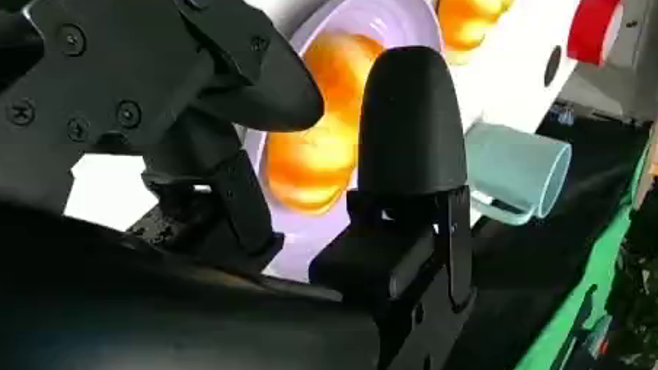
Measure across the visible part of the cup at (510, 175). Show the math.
Real size ~ 9.1 cm
Opposite edges: (498, 220), (522, 133)
Size in pixels = sqrt((522 - 498)**2 + (220 - 133)**2) = 90 px
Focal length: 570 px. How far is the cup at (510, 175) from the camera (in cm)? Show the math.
Distance = focal length * real size / size in pixels = 570 * 9.1 / 90 = 57.6 cm
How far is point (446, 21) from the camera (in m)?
0.440
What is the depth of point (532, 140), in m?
0.575
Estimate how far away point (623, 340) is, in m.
4.143
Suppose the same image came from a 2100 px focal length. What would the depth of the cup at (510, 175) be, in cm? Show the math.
Distance = focal length * real size / size in pixels = 2100 * 9.1 / 90 = 212.3 cm
